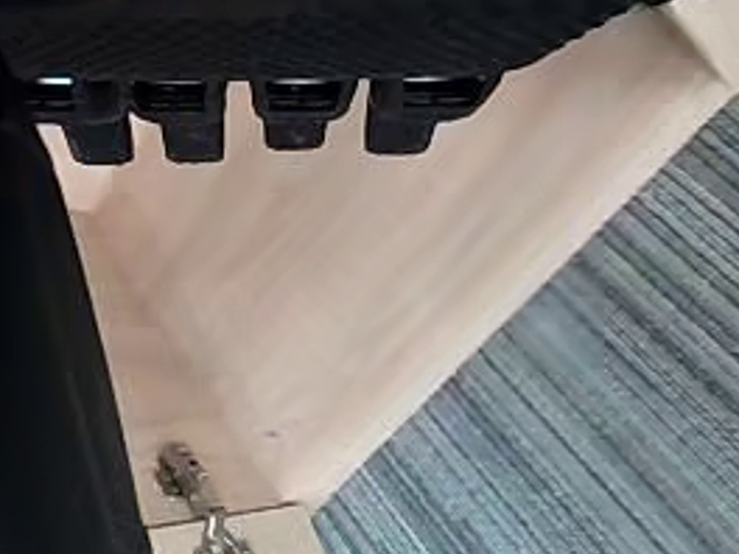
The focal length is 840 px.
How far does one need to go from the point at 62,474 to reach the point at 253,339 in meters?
0.64

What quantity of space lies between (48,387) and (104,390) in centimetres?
1.1

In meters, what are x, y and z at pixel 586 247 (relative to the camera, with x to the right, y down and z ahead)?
(0.153, -0.020, 0.638)

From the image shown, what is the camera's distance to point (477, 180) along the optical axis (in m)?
0.62

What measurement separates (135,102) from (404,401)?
1.858 feet

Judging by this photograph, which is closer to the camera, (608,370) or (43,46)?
(43,46)

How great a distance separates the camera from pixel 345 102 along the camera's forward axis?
0.12m

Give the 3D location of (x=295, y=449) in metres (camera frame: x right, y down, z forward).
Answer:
(-0.060, 0.138, 0.667)

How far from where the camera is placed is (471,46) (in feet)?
0.26

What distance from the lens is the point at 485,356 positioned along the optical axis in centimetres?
66.7

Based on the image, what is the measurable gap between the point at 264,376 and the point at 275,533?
5.18 inches

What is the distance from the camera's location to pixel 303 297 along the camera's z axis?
0.68m

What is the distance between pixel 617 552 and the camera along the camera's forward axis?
59.8cm

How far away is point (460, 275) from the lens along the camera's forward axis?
0.62 meters

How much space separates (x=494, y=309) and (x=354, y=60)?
561 mm

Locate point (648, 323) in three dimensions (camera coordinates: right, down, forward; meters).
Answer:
(0.188, 0.033, 0.609)

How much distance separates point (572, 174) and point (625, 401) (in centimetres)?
16.1

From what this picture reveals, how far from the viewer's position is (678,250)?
1.987ft

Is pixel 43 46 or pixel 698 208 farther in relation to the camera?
pixel 698 208

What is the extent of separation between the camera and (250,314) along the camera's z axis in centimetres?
70.3
